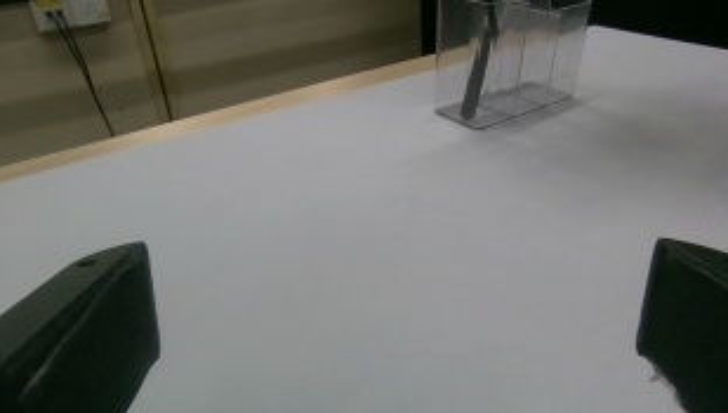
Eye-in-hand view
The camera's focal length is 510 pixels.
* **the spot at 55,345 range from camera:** 0.064 meters
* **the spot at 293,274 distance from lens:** 0.278 meters
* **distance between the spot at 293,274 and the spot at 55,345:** 0.215 meters
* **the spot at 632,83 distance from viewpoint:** 0.508 meters
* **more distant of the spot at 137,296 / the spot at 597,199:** the spot at 597,199
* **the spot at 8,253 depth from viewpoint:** 0.304 meters
